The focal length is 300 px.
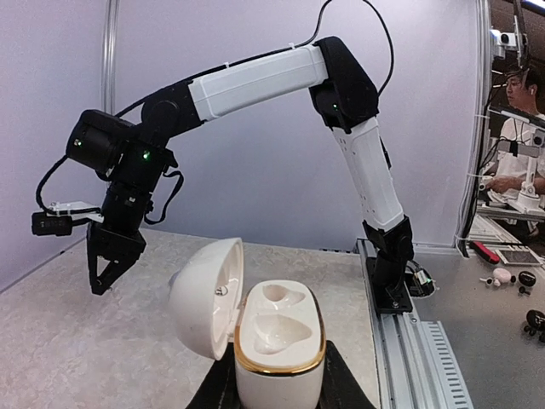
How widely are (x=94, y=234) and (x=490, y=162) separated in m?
0.843

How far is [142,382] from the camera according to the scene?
12.50 inches

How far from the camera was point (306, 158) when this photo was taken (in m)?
0.737

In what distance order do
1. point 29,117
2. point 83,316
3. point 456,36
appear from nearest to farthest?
1. point 83,316
2. point 29,117
3. point 456,36

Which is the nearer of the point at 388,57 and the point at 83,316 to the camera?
the point at 83,316

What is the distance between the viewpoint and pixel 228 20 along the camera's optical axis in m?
0.662

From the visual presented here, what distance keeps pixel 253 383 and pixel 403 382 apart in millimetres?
374

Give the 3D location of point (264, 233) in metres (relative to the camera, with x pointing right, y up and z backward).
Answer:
(-0.024, -0.075, -0.817)

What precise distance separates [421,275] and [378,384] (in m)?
0.317

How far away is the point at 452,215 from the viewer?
2.323 ft

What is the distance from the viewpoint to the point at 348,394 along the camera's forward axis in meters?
0.064

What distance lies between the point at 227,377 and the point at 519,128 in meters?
0.889

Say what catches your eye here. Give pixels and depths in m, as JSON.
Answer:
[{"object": "white charging case", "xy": [281, 342], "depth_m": 0.072}, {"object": "metal rail", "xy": [417, 349], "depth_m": 0.384}]

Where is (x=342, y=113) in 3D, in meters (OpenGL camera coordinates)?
(0.093, 0.123, -0.384)

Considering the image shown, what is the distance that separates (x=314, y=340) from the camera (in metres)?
0.070

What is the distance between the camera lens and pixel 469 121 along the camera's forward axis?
629 mm

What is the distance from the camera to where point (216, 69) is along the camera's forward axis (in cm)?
34.5

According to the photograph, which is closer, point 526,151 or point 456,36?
point 456,36
